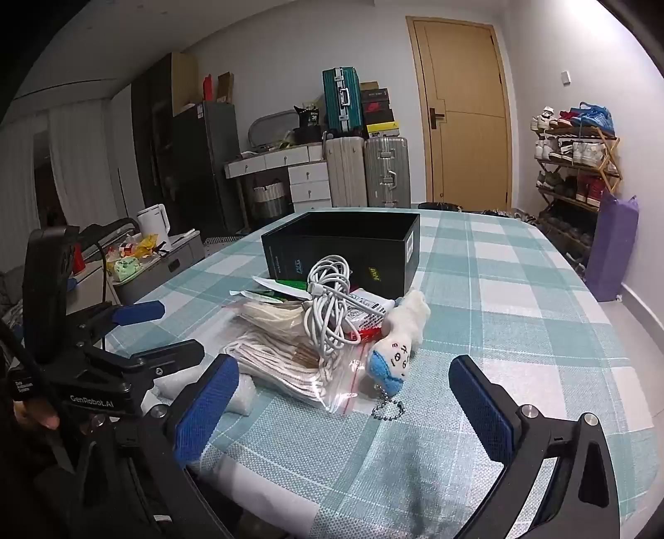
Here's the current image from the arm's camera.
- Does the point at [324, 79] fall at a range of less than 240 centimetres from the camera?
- yes
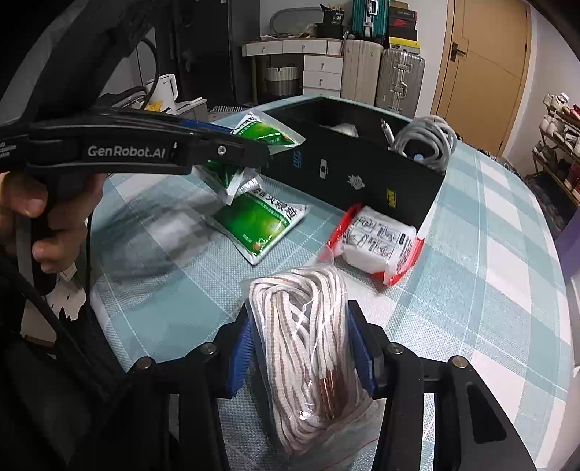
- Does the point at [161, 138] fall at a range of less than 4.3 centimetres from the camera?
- no
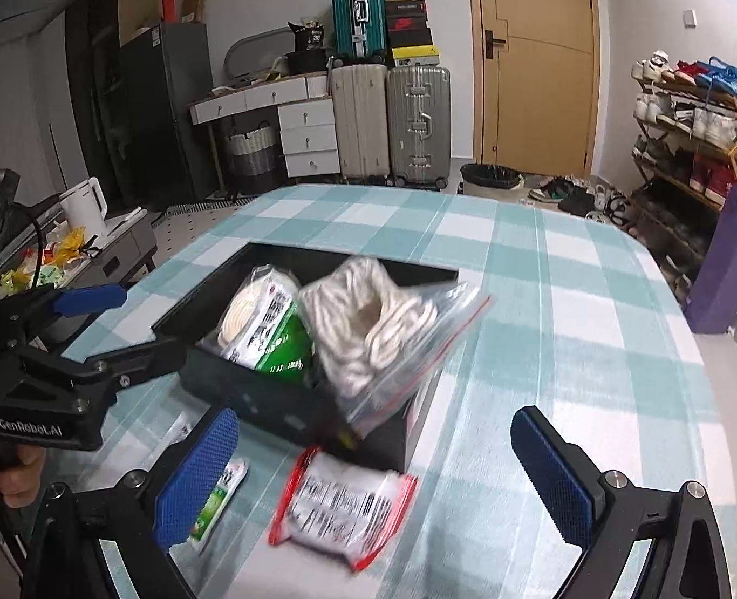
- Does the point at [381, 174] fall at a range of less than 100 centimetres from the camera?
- no
